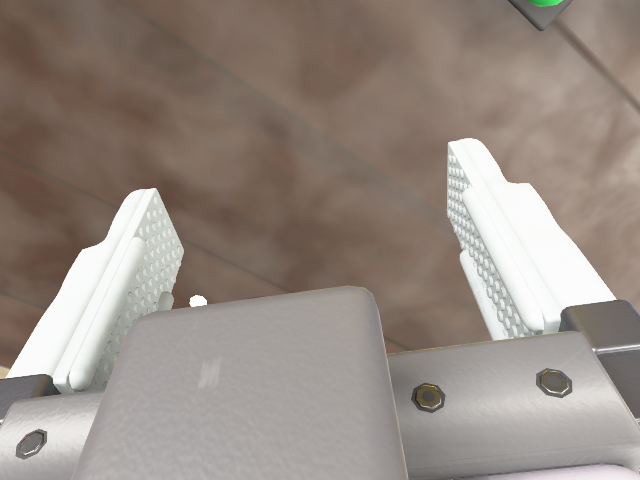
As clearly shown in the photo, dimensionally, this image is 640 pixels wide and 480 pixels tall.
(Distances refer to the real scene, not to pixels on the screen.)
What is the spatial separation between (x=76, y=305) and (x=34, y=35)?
127 millimetres

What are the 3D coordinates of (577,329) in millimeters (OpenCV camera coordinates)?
(46, 16, 82)

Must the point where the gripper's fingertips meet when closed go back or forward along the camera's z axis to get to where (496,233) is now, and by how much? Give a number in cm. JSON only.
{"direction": "back", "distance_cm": 5.0}

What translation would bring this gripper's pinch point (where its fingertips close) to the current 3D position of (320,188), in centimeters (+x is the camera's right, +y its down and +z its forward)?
(0.5, -1.1, 6.6)

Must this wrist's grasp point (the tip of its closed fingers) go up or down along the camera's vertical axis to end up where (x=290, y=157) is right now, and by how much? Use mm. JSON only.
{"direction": "up", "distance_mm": 24}

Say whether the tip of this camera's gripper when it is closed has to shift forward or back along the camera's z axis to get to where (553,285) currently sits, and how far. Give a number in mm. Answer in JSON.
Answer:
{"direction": "back", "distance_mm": 66}

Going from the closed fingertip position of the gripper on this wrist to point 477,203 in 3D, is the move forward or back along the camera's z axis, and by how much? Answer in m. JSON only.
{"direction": "back", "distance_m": 0.039}

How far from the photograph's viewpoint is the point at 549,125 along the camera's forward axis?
0.208 metres

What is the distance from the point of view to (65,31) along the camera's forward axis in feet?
0.582

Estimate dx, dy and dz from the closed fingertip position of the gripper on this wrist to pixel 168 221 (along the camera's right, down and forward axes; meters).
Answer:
(-0.047, 0.007, -0.001)

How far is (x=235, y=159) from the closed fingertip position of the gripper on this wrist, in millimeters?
69

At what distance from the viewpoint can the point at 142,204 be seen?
14.5cm

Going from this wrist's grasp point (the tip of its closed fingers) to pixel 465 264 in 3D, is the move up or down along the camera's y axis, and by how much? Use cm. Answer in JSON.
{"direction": "down", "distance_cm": 2.1}

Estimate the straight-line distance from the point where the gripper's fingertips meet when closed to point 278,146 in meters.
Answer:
0.061

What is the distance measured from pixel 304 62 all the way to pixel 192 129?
0.188 feet

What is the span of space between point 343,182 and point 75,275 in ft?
0.434

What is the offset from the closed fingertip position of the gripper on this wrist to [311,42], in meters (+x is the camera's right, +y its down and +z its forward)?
(0.001, -0.065, 0.025)

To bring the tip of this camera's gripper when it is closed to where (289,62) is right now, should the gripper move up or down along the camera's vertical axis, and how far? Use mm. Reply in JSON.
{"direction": "up", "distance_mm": 58}

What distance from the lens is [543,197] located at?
0.232 metres

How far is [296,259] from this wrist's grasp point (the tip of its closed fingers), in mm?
97
